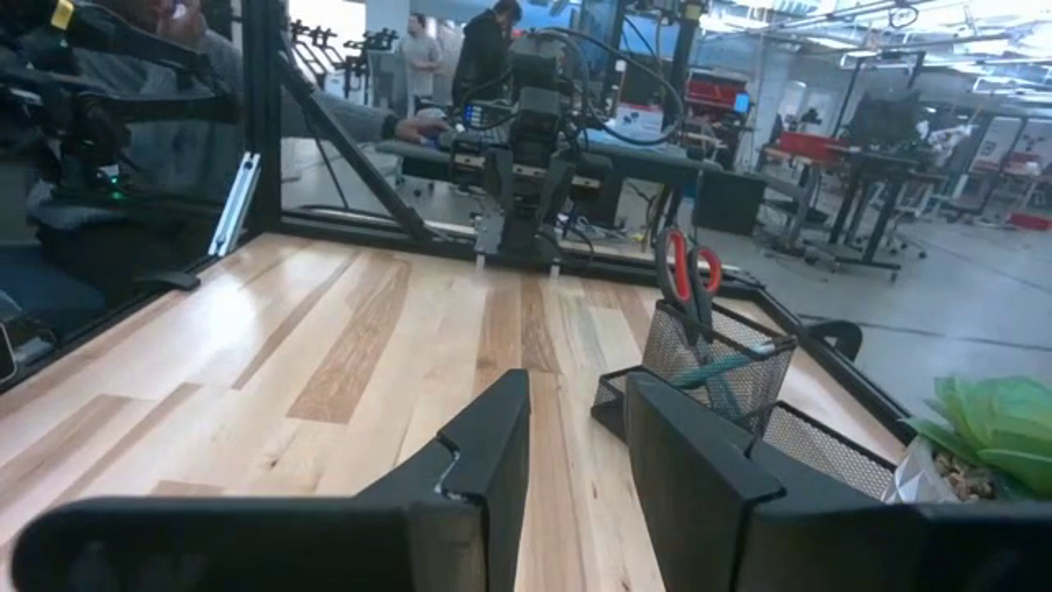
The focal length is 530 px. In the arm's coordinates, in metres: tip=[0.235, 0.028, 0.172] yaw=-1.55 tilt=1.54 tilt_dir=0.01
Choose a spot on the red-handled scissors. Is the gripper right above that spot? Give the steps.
Red-handled scissors: at (687, 282)
Going straight down, the gripper lands: below the image
Gap right in the image ~ 0.135 m
Gap up in the image ~ 0.307 m
Image right, in the arm's axes = (cos(yaw), sin(yaw)) = (cos(-1.55), sin(-1.55)) = (0.021, -1.000)
Image up, in the arm's axes = (-sin(yaw), cos(yaw)) = (1.000, 0.021)
Move = gap right * image right + gap up * image up = 0.135 * (0.021, -1.000) + 0.307 * (1.000, 0.021) = (0.310, -0.129) m
New position = tip + move = (0.235, 0.028) + (0.310, -0.129) = (0.545, -0.101) m
Length of the move = sqrt(0.310**2 + (-0.129)**2) = 0.336 m
Lined up (within 0.02 m)? 0.336 >= 0.02, so no
